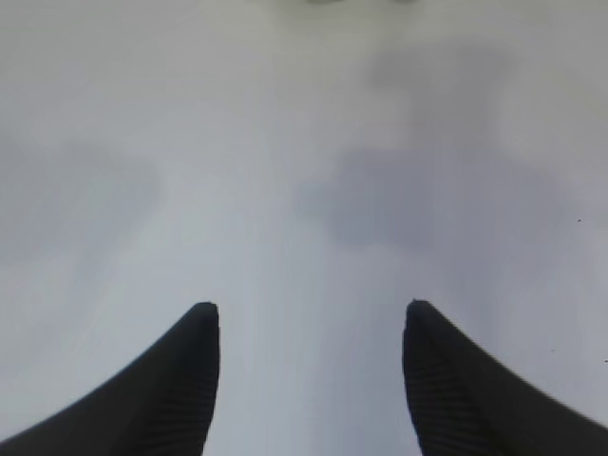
From the viewpoint of this photo, pixel (582,317) is 33cm away.
The camera is separated from pixel (251,28) by 33cm.
Seen from the camera, pixel (185,71) lies at a depth of 32cm.
The z-distance from the camera to pixel (304,211) is 32cm.
Taking depth into account, pixel (384,324) and pixel (251,28) are 22cm apart.
